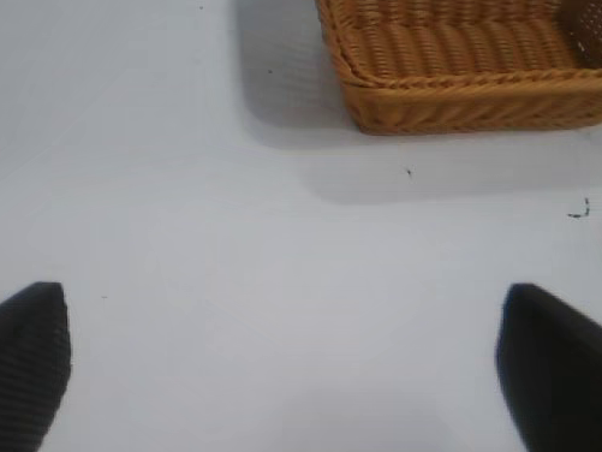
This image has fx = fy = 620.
the spot at pixel (100, 362) observed depth	33.2 centimetres
the spot at pixel (231, 411) or the spot at pixel (380, 155) in front	the spot at pixel (231, 411)
the spot at pixel (234, 84) z-depth	45.1 centimetres
the spot at pixel (161, 158) camera distance	40.8 centimetres
the spot at pixel (101, 278) depth (from camera)	35.7 centimetres
straight-line distance the spot at pixel (100, 362) to the spot at pixel (231, 411)	7.4 centimetres
range to the spot at pixel (371, 144)	42.8 centimetres
